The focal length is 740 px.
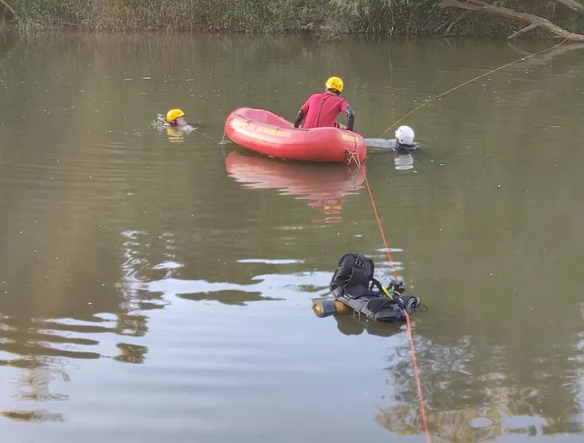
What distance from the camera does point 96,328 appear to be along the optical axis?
4969mm

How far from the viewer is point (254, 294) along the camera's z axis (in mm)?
5496

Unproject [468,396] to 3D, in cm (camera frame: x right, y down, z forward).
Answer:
(100, 100, 421)

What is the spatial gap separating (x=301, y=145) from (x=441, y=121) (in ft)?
10.7

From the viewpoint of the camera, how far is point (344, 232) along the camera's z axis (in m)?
6.76

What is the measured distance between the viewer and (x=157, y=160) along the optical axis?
911 cm

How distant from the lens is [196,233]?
6738 millimetres

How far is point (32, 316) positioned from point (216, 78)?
1105 cm

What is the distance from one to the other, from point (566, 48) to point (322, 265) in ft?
53.5

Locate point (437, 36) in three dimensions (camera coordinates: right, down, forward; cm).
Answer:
(461, -586, 2348)

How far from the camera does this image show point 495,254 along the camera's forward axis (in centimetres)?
622

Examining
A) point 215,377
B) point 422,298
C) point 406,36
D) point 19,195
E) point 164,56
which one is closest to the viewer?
point 215,377

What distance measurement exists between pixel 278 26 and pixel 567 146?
1653cm

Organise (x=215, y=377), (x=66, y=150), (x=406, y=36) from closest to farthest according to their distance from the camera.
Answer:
1. (x=215, y=377)
2. (x=66, y=150)
3. (x=406, y=36)

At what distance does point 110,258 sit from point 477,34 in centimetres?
1974

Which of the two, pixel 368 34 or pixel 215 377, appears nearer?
pixel 215 377

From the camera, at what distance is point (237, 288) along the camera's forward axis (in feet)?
18.4

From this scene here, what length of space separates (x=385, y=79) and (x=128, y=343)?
11636 millimetres

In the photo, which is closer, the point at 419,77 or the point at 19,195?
the point at 19,195

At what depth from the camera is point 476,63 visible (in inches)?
689

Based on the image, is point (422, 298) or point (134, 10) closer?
point (422, 298)

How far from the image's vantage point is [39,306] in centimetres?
529

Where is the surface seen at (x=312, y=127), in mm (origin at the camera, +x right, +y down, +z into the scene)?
(247, -1142, 8992)
